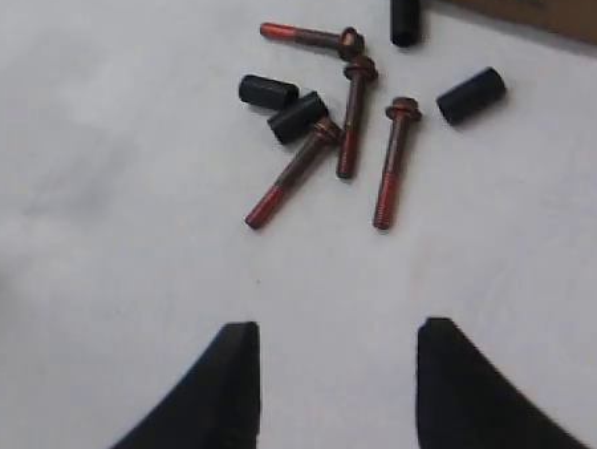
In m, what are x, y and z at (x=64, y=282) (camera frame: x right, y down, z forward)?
(-0.136, 0.033, 0.392)

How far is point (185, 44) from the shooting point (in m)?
0.442

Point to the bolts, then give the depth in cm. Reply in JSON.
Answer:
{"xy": [393, 161], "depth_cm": 34.6}

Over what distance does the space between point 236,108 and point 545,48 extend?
0.615 ft

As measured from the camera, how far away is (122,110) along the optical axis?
43.4cm

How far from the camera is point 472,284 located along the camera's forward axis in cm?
31.6

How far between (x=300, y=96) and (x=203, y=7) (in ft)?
0.380

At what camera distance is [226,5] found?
1.457ft

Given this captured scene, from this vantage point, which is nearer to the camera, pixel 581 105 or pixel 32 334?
pixel 581 105

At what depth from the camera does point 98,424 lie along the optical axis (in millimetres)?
349

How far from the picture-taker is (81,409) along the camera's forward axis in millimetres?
355

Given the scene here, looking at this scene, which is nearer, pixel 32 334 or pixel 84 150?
pixel 32 334

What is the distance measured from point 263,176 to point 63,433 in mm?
169

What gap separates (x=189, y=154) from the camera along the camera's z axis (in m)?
0.403

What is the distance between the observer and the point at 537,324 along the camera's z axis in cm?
29.9

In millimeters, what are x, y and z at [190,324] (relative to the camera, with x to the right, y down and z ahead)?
(-57, 53, 356)

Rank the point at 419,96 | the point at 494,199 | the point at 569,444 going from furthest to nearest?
the point at 419,96 → the point at 494,199 → the point at 569,444

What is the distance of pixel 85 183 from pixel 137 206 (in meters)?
0.044
